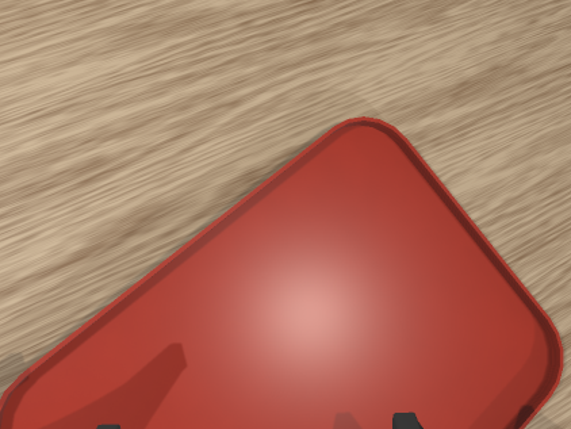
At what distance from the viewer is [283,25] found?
353 millimetres

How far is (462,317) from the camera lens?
0.349m

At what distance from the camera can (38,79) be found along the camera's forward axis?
0.315 m

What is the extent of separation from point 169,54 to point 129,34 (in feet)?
0.086

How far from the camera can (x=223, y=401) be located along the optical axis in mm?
310

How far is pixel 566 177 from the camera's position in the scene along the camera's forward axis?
385 millimetres

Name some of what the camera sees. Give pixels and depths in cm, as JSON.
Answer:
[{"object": "tray", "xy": [303, 329], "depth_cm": 32.5}]

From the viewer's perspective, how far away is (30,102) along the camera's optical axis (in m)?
0.312

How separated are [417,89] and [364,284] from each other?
0.138 meters

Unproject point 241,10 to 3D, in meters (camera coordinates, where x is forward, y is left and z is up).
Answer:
(0.348, 0.028, 0.131)

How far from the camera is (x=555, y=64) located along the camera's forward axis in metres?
0.397

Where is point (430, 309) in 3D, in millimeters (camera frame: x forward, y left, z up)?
(345, -92, -60)

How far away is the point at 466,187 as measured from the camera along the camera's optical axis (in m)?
0.366

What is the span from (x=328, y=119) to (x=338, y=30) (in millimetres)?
63
